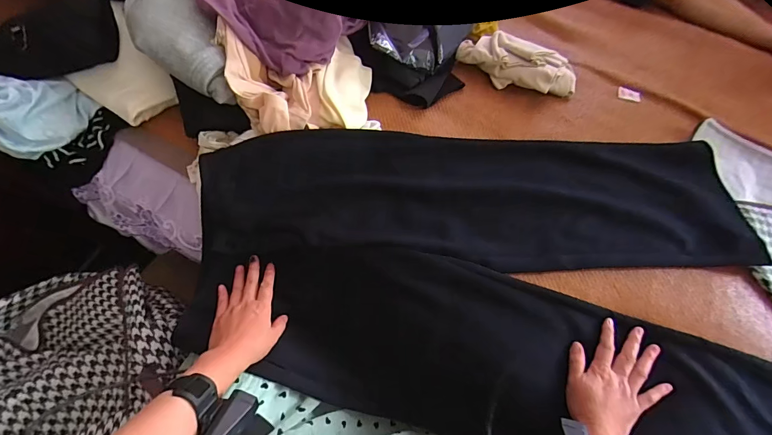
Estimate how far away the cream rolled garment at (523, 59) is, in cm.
73.7
